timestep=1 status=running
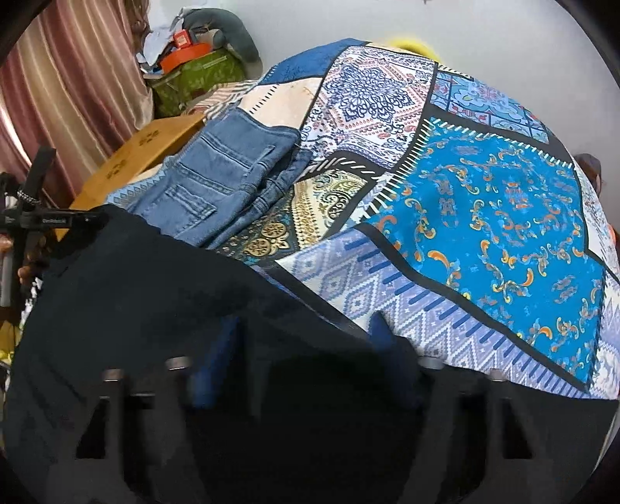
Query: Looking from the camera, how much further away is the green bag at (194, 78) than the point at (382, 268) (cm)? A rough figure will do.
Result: 78
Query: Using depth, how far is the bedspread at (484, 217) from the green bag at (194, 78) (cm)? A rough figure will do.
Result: 141
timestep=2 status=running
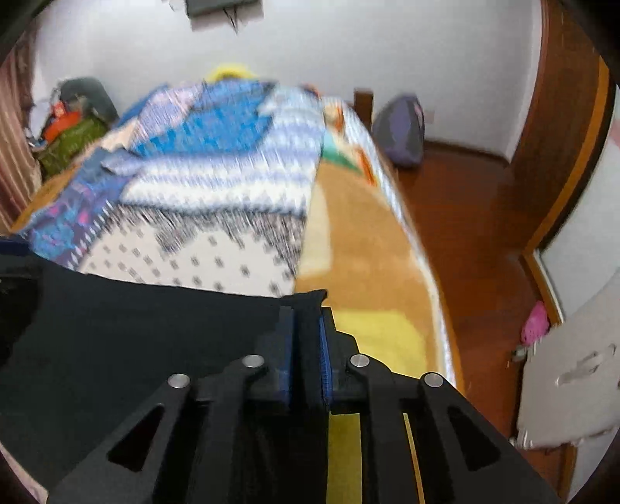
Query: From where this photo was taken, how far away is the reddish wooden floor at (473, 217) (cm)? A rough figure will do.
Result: 101
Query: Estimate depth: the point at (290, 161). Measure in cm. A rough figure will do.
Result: 26
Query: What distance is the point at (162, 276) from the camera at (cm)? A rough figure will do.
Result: 18
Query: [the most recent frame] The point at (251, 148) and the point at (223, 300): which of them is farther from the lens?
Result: point at (251, 148)
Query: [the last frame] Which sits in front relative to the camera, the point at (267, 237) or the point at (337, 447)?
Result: point at (337, 447)
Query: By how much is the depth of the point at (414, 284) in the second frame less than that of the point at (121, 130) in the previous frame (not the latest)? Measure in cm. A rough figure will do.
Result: 81
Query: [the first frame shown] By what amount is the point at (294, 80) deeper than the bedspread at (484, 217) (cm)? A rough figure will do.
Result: 20
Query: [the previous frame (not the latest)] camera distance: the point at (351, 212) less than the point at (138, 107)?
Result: yes
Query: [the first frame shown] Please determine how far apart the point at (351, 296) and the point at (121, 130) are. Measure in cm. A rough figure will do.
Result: 167
